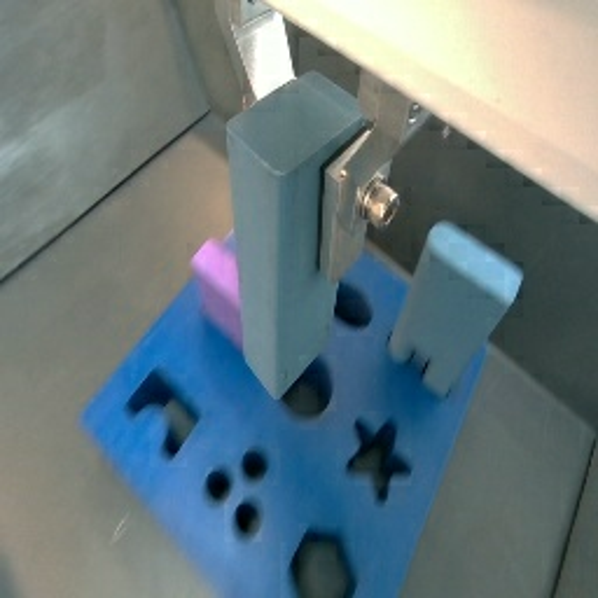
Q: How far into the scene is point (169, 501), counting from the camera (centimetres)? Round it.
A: 24
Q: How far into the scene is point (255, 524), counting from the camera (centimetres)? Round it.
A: 25
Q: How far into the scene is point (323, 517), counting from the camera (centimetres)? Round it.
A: 24
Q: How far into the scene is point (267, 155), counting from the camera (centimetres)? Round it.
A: 11
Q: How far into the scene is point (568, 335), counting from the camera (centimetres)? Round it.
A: 30
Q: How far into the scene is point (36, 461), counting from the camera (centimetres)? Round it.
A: 30
